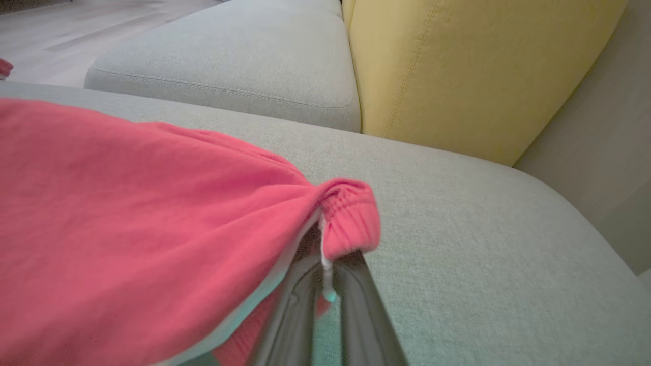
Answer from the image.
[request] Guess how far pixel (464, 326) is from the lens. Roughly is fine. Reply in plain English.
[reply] Pixel (464, 326) is at a depth of 6 in.
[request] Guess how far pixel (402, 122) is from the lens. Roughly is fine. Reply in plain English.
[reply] Pixel (402, 122) is at a depth of 18 in.
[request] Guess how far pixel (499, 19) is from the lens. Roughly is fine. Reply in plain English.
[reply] Pixel (499, 19) is at a depth of 13 in.
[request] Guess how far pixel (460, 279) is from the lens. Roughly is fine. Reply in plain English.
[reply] Pixel (460, 279) is at a depth of 7 in.
